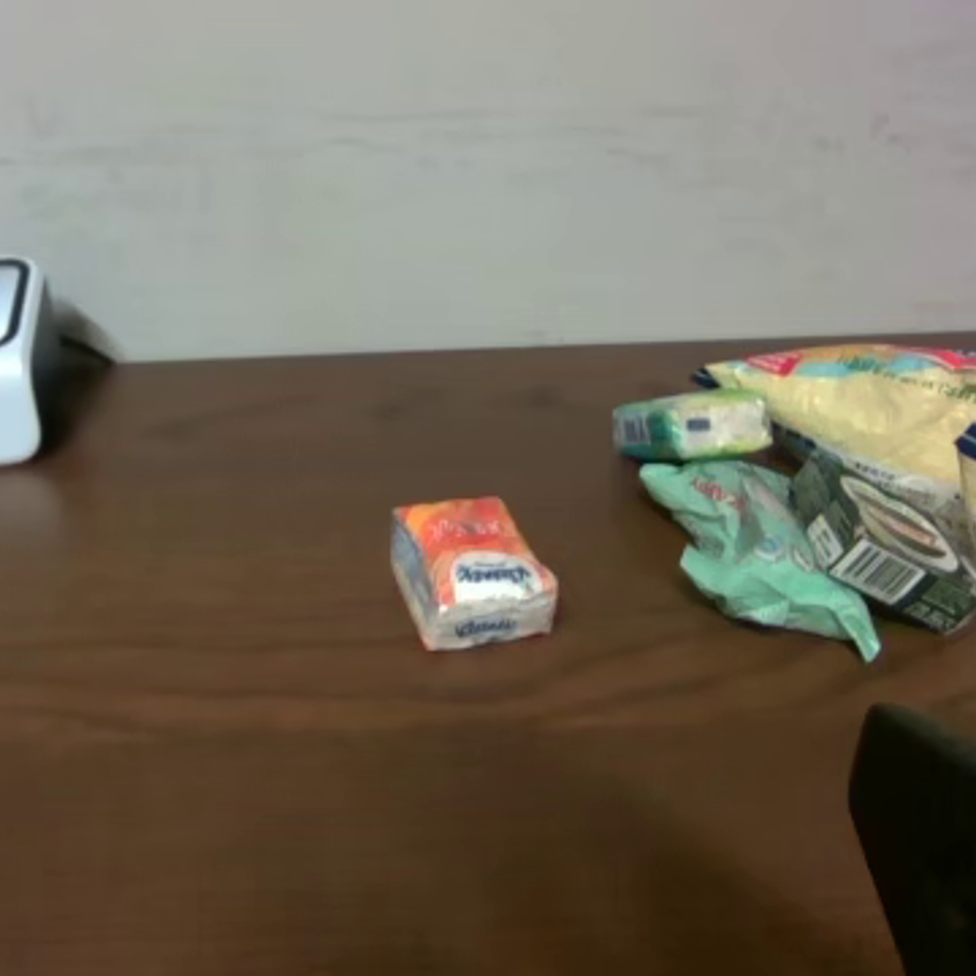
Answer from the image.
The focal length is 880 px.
What's the z-distance of the small packet @ (478, 584) from the camera? A rough figure will do. -> 35 cm
Quick check: fingertips to the teal packet @ (749, 565), along the approach axis, how far? A rough figure will do. -> 25 cm
Estimate the left/right move needed to align the gripper with the small packet @ (478, 584). A rough figure will do. -> 4 cm to the right
how far is the teal packet @ (749, 565) off the gripper centerline, left or right? A rough figure will do. -> 15 cm to the right
